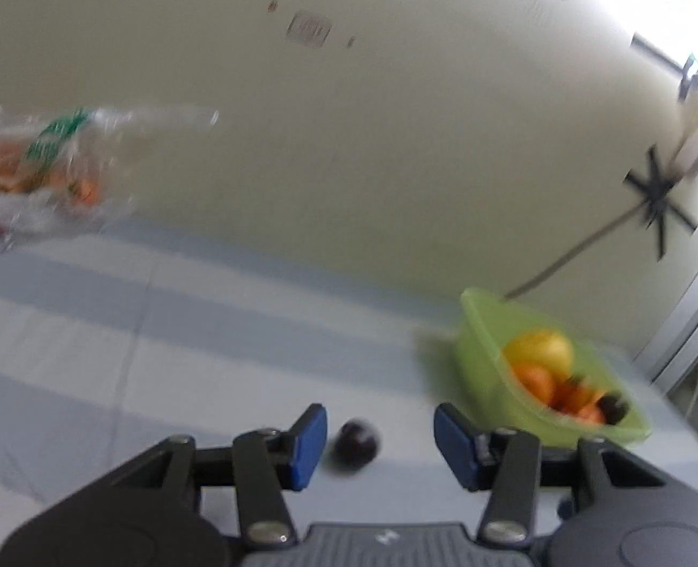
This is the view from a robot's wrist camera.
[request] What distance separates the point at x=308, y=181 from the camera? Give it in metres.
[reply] 0.376
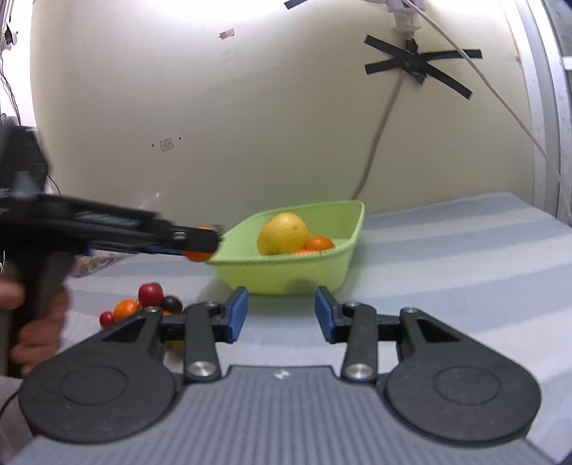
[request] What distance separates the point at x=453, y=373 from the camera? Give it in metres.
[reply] 0.047
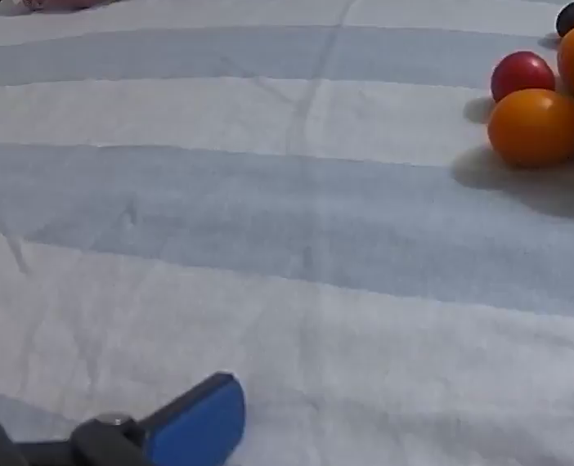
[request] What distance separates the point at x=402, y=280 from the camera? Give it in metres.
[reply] 0.175
